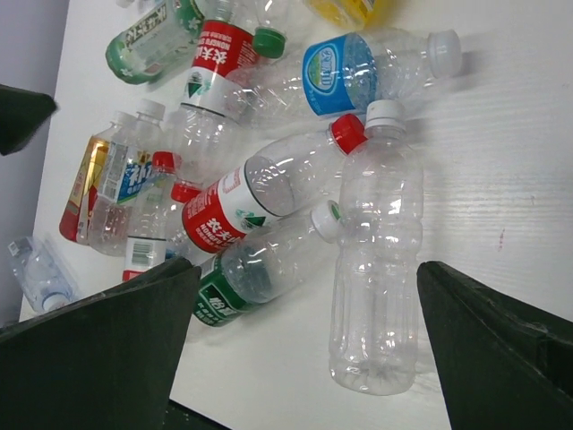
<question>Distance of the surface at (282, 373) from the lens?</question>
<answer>Maybe 0.372 m.</answer>
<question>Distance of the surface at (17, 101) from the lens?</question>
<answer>Maybe 0.319 m.</answer>
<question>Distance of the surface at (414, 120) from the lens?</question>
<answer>Maybe 0.317 m.</answer>
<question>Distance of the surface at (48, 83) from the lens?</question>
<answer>Maybe 0.803 m.</answer>
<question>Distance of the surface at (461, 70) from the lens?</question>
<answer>Maybe 0.297 m.</answer>
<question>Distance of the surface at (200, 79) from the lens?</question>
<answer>Maybe 0.402 m.</answer>
